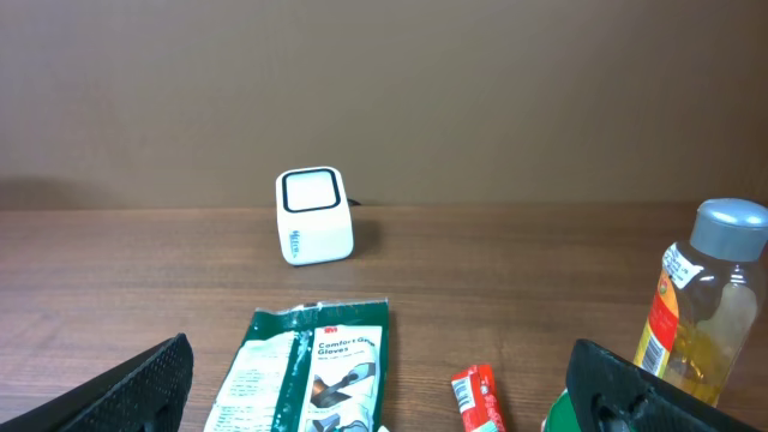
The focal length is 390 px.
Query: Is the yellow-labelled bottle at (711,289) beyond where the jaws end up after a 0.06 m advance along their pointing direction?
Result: yes
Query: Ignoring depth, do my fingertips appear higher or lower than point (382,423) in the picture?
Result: higher
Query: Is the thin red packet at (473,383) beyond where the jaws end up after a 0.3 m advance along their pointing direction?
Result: no
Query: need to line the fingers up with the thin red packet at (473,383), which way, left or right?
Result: right
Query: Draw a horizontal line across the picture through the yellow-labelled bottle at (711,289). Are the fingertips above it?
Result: no
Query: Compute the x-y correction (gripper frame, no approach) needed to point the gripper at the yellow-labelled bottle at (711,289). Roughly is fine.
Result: 18 cm right / 6 cm down
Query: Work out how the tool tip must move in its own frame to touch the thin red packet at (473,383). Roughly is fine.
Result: 7 cm right / 16 cm down / 14 cm forward
